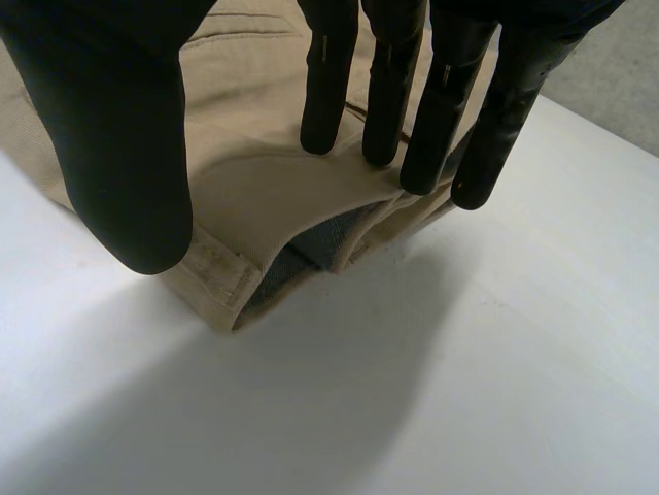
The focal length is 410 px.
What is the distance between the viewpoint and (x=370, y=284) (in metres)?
0.161

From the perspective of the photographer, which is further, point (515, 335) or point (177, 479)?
point (515, 335)

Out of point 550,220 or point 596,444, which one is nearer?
point 596,444

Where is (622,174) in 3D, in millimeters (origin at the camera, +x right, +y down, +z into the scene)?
(305, -71, 414)

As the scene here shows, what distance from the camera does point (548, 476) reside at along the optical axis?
123 millimetres

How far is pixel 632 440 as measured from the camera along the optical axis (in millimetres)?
144

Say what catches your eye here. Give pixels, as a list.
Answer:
- waistband [221,272]

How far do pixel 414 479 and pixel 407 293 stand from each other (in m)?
0.071

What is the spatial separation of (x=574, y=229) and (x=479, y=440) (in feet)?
0.634

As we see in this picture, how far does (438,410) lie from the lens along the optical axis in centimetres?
12.7

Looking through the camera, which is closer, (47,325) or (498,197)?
(47,325)

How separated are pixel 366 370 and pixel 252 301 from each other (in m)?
0.043

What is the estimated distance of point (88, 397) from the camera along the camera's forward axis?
99 mm

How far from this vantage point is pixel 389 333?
14.6cm

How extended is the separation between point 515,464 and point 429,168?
0.311 feet

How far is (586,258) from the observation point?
237mm

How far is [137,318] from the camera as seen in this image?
118mm

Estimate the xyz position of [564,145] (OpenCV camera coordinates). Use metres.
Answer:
(0.250, -0.103, 0.421)
